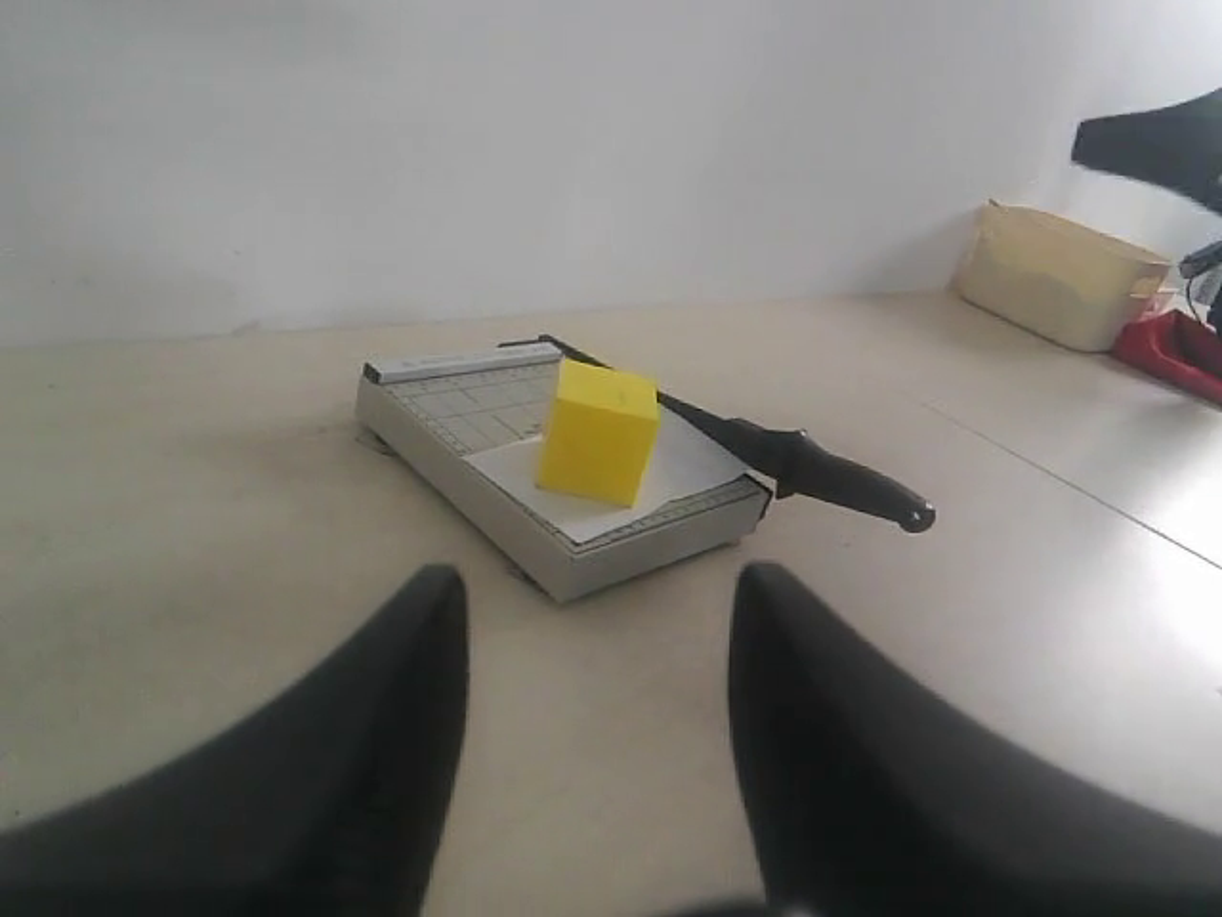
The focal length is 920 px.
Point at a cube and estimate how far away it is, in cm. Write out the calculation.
Position in the image: (598, 434)
Edges: (585, 498), (616, 370)
Apparent size = sqrt((616 - 585)^2 + (498 - 370)^2) = 132 px
True size: about 8.0 cm
Distance = focal length * true size / apparent size = 920 * 8.0 / 132 = 55.8 cm
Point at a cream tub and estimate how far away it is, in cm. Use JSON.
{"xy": [1060, 274], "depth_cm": 129.5}
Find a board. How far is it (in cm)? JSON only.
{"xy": [459, 398], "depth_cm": 61.6}
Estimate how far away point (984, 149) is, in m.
1.293
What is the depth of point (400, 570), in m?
0.503
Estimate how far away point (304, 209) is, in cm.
68.6
